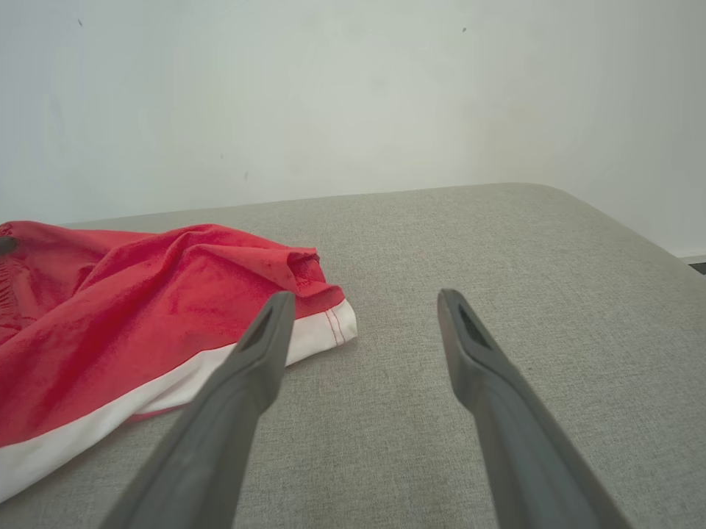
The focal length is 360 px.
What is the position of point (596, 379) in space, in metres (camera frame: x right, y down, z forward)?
(0.154, 0.073, 0.210)

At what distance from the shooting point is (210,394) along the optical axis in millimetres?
73

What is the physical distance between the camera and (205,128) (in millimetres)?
623

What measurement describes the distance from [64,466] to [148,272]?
11.9cm

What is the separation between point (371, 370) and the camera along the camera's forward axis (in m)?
0.228

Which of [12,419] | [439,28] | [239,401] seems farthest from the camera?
[439,28]

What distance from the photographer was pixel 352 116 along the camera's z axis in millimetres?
622

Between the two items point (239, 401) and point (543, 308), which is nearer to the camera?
point (239, 401)

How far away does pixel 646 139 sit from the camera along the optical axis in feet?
2.136

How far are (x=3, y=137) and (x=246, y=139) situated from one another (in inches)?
15.62

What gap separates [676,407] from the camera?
0.190 meters

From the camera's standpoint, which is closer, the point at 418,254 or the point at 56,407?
the point at 56,407

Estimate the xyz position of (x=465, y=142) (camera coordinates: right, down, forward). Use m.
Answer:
(0.203, -0.220, 0.647)

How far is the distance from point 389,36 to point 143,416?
59.9 cm

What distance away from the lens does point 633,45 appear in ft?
1.896

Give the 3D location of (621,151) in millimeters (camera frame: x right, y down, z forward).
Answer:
(515, -219, 660)

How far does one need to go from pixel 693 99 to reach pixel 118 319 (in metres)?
0.933

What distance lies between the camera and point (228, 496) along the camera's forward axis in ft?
0.208

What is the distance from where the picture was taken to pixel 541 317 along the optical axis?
0.256m

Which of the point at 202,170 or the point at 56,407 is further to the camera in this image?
the point at 202,170

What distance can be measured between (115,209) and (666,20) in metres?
1.003

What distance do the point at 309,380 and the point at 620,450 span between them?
0.602ft

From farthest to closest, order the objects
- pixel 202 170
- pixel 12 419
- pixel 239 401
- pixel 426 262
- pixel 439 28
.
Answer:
pixel 202 170, pixel 439 28, pixel 426 262, pixel 12 419, pixel 239 401
